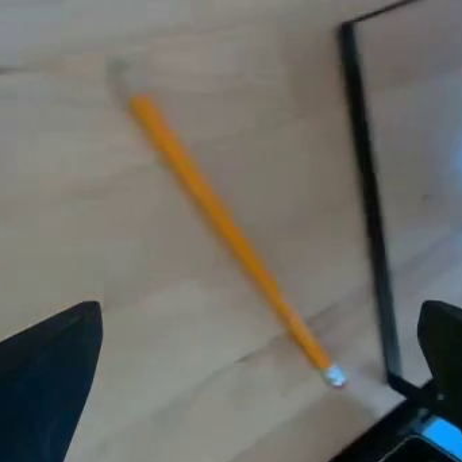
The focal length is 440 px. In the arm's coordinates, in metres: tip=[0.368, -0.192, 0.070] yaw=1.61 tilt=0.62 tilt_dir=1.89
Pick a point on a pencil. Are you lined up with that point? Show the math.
Pencil: pixel (145, 108)
Going straight down, the gripper lands at: (134, 268)
Error right in the image ≈ 0.005 m
Error up in the image ≈ 0.059 m
Image right, in the arm's axes = (cos(yaw), sin(yaw)) = (cos(1.61), sin(1.61)) = (-0.039, 0.999)
Image up, in the arm's axes = (-sin(yaw), cos(yaw)) = (-0.999, -0.039)
Move = error right × image right + error up × image up = 0.005 × (-0.039, 0.999) + 0.059 × (-0.999, -0.039) = (-0.059, 0.003) m
New position = tip + move = (0.368, -0.192) + (-0.059, 0.003) = (0.309, -0.189) m
Distance to move = √((-0.059)² + 0.003²) = 0.059 m
Lined up (within 0.02 m)? 0.059 ≥ 0.02, so no
